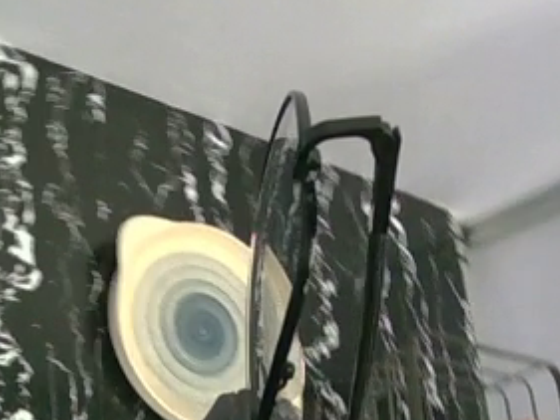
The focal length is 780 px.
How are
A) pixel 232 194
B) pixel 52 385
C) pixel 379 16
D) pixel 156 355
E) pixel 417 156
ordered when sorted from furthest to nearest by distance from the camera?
pixel 417 156 > pixel 232 194 > pixel 379 16 > pixel 156 355 > pixel 52 385

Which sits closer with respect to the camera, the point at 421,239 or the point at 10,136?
the point at 10,136

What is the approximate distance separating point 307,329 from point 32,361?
0.952 ft

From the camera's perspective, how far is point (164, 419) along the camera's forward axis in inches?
23.85

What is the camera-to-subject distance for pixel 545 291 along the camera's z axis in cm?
97.3

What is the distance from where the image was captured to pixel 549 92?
2.646ft

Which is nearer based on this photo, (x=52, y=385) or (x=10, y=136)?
(x=52, y=385)

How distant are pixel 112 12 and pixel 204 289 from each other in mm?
239

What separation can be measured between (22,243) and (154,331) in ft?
0.40

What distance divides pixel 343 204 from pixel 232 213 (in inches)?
6.65

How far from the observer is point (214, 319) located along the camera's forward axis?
2.198ft

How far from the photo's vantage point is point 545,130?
0.87 meters

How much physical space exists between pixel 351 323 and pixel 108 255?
284mm

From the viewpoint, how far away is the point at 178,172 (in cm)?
72.9

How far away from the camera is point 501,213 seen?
1030 millimetres

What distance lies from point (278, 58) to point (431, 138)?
228mm

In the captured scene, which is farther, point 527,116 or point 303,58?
point 527,116

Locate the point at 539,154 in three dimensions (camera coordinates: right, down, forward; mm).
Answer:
(299, -63, 919)

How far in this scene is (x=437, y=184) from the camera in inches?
37.78

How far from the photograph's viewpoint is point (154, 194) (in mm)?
700

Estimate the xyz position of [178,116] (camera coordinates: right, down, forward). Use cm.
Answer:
(-9.8, -8.8, 75.9)

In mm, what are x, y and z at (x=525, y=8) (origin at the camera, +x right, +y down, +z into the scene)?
(208, -169, 688)

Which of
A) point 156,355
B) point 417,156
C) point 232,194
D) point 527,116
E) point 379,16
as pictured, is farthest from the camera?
point 417,156
